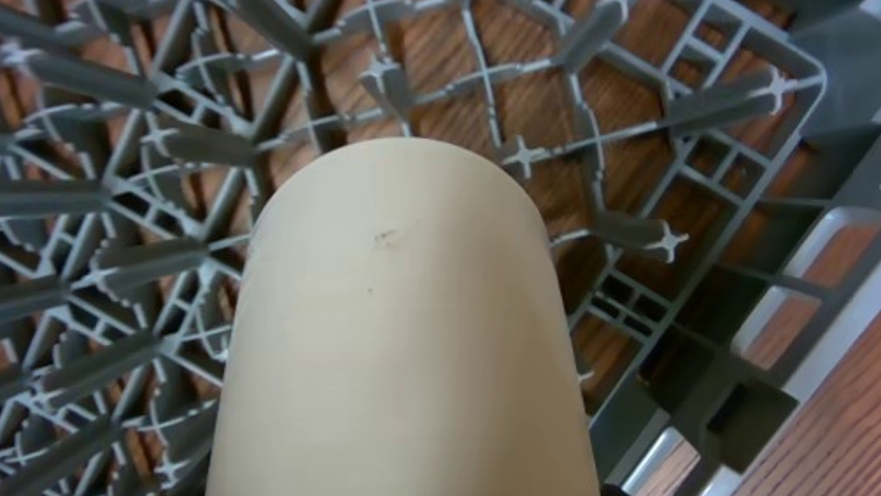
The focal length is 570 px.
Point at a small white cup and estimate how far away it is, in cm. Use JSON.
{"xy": [396, 361], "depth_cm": 8.3}
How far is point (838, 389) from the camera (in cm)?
26.9
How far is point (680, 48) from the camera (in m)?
0.230
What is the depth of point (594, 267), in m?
0.260
